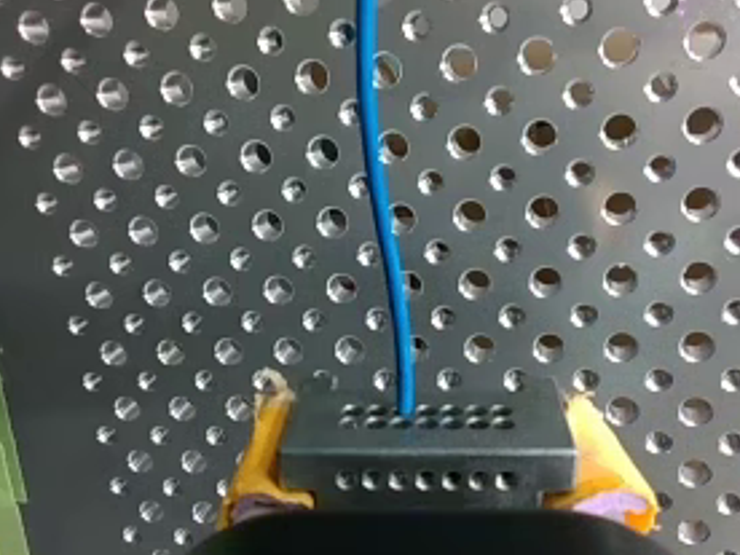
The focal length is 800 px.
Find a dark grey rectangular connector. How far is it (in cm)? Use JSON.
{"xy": [483, 449], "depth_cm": 11.1}
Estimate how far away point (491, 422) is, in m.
0.118
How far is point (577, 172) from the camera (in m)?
0.217
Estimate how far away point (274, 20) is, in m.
0.214
